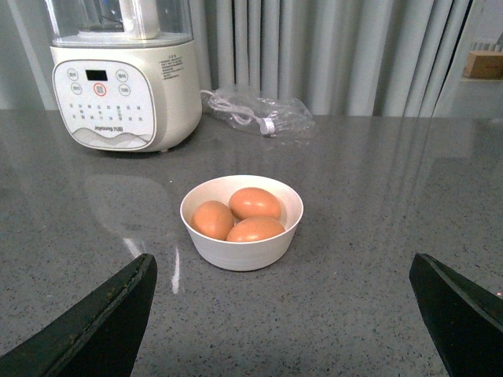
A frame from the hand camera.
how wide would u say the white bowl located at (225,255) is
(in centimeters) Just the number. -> 10.9
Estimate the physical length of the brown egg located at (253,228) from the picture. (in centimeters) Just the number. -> 5.0
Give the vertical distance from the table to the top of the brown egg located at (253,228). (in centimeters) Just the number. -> 4.5
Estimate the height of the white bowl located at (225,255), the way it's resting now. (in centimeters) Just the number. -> 4.7
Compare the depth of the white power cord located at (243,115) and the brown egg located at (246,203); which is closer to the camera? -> brown egg
